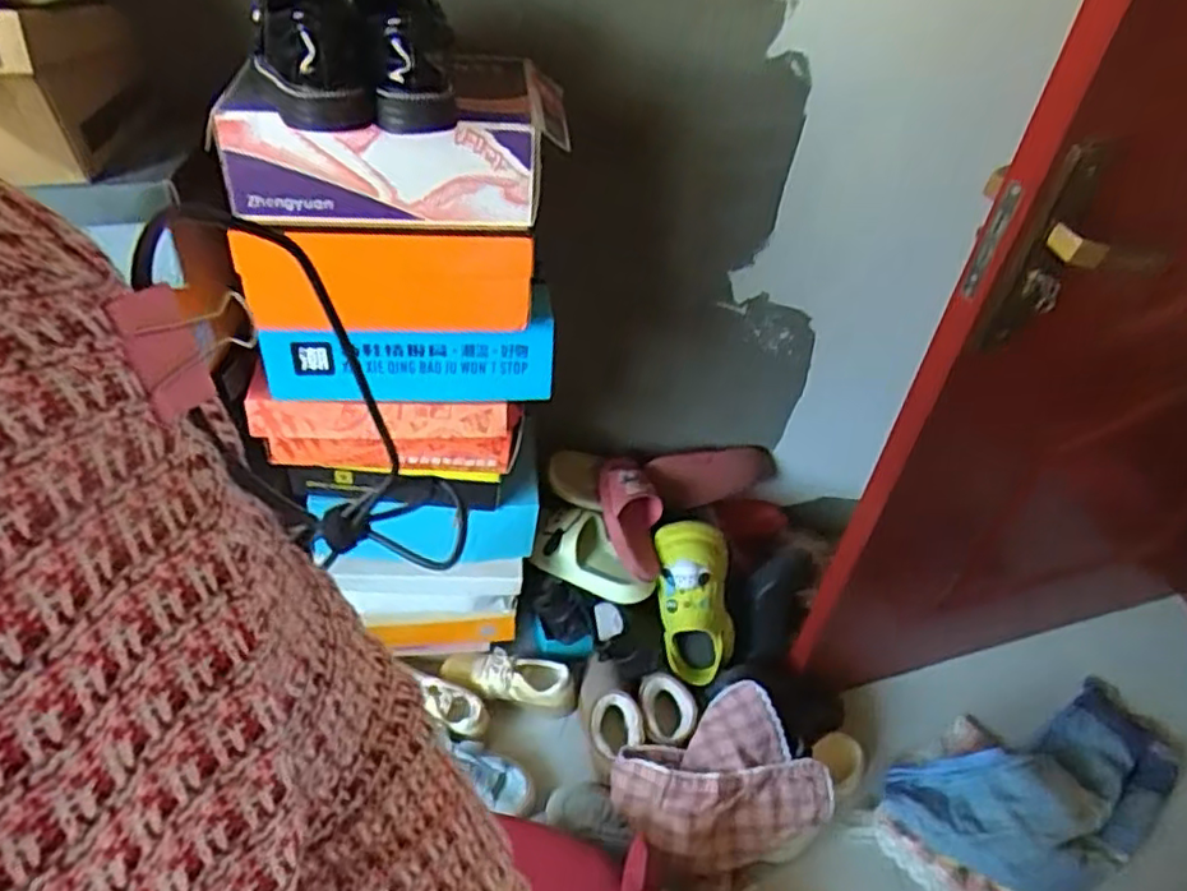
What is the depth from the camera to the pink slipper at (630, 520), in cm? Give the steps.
Edges: (621, 458), (648, 582)
Real span across the view: about 21.1 cm
Span in pixels = sqrt((648 - 621)^2 + (582 - 458)^2) = 127 px
Focal length: about 810 px
Distance = focal length * real span / span in pixels = 810 * 21.1 / 127 = 134.6 cm
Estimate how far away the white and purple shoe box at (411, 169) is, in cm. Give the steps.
Edges: (205, 137), (568, 137)
Real span across the view: about 37.0 cm
Span in pixels = 568 - 205 = 363 px
Distance = focal length * real span / span in pixels = 810 * 37.0 / 363 = 82.6 cm
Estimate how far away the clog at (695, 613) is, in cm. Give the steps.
Edges: (688, 520), (701, 686)
Real span across the view: about 27.5 cm
Span in pixels = sqrt((701 - 688)^2 + (686 - 520)^2) = 167 px
Distance = focal length * real span / span in pixels = 810 * 27.5 / 167 = 133.4 cm
